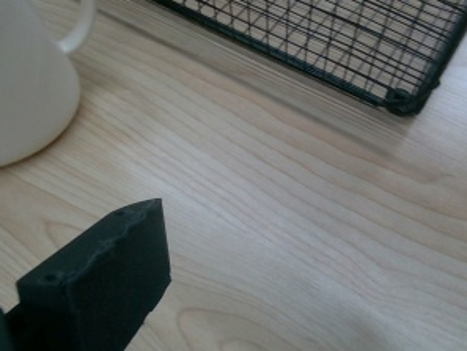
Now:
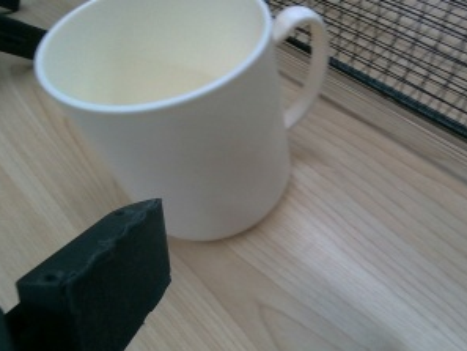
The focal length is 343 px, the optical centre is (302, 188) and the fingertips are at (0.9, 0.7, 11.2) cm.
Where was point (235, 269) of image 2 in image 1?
[20, 194]
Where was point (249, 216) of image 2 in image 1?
[34, 140]
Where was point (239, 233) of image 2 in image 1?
[24, 159]
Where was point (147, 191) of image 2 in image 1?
out of view
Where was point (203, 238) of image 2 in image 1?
out of view
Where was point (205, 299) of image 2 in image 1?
out of view
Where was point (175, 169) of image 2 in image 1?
out of view
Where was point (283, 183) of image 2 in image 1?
[73, 106]
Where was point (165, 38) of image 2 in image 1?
out of view
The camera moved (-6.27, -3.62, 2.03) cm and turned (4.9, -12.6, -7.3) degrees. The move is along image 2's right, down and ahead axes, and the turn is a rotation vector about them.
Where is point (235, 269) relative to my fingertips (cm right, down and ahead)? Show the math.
Same point in image 1: (20, 194)
Lens distortion: small
Corrected for the turn = (20, 194) rotated by (-4.9, 12.6, 7.3) degrees = (128, 194)
Parallax in x = 128 − 235 = -107 px
Pixels from centre = 128 − 302 = -174 px
Depth = (focal length × move right − pixels from centre × move ahead) / parallax = (343 × (-6.27) − (-174) × 2.03) / (-107) = (-2150.61 − (-353.22)) / (-107) = -1797.39 / (-107) = 16.8 cm
Right of the camera = (x − centre x) × depth / focal length = (235 − 302) × 16.8 / 343 = -3.3 cm
Down from the camera = (y − centre y) × depth / focal length = (269 − 188) × 16.8 / 343 = 4.0 cm
From the fingertips = (right, down, depth) − fingertips = (-3.3, 4.0, 16.8) − (0.9, 0.7, 11.2) = (-4.2, 3.3, 5.6) cm
If I closed now, would that point be between the fingertips? no
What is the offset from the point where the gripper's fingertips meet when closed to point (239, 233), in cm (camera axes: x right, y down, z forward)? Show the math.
Same point in image 1: (24, 159)
Lens distortion: small
Corrected for the turn = (24, 159) rotated by (-4.9, 12.6, 7.3) degrees = (136, 164)
Parallax in x = 136 − 239 = -103 px
Pixels from centre = 136 − 302 = -166 px
Depth = (focal length × move right − pixels from centre × move ahead) / parallax = (343 × (-6.27) − (-166) × 2.03) / (-103) = (-2150.61 − (-336.98)) / (-103) = -1813.63 / (-103) = 17.6 cm
Right of the camera = (x − centre x) × depth / focal length = (239 − 302) × 17.6 / 343 = -3.2 cm
Down from the camera = (y − centre y) × depth / focal length = (233 − 188) × 17.6 / 343 = 2.3 cm
From the fingertips = (right, down, depth) − fingertips = (-3.2, 2.3, 17.6) − (0.9, 0.7, 11.2) = (-4.1, 1.6, 6.4) cm
If I closed now, would that point be between the fingertips? no
